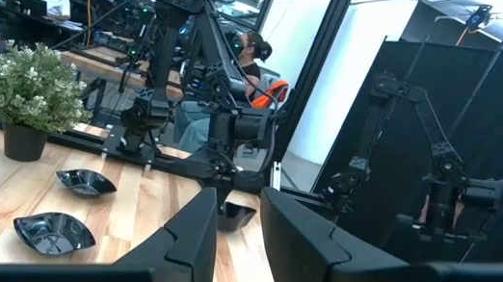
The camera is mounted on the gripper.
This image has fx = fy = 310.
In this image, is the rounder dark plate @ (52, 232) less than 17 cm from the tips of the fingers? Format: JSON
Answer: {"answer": false}
